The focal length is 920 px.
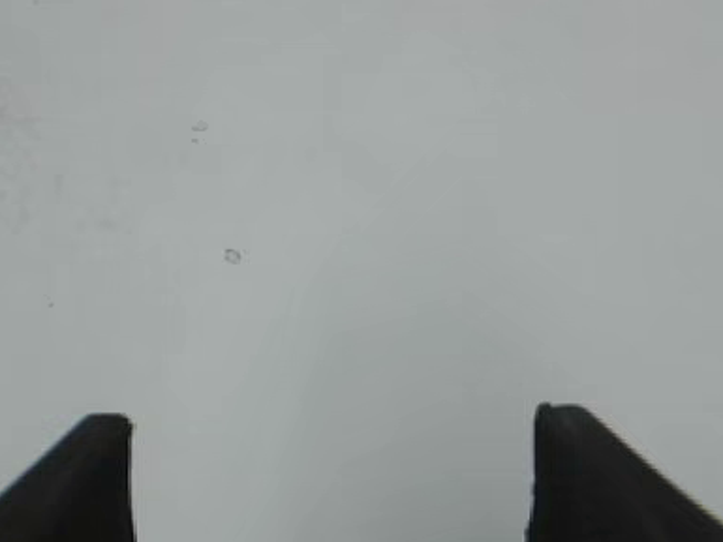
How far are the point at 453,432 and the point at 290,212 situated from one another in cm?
13.0

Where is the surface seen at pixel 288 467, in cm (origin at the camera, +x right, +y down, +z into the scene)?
(-2.8, 7.4, 34.5)

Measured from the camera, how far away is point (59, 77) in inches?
18.48

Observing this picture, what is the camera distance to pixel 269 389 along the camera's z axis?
1.199 ft

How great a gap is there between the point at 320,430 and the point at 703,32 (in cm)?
31.9

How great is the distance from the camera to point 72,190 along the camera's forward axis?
424mm

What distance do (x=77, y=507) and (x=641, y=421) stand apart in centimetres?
30.6

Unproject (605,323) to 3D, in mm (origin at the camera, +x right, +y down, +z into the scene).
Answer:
(103, 22, 392)

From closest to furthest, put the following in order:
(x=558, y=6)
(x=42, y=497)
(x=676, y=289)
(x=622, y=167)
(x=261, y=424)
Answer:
(x=42, y=497) → (x=261, y=424) → (x=676, y=289) → (x=622, y=167) → (x=558, y=6)

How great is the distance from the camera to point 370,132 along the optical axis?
0.455 metres

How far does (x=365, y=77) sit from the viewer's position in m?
0.480

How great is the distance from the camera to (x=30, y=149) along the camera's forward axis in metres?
0.439

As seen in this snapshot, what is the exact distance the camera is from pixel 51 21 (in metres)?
0.495

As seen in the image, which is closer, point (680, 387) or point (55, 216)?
point (680, 387)

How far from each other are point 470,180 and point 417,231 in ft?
0.136

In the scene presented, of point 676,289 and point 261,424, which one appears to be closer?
point 261,424

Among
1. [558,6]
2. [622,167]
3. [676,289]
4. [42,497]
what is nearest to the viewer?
[42,497]

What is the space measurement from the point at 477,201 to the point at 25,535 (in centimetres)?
36.0

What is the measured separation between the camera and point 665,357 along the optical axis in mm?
383

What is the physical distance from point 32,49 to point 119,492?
1.390ft

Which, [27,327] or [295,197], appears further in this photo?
[295,197]

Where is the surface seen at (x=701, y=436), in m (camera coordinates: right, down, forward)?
(0.132, 0.064, 0.362)

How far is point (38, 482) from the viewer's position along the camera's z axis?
0.314 ft
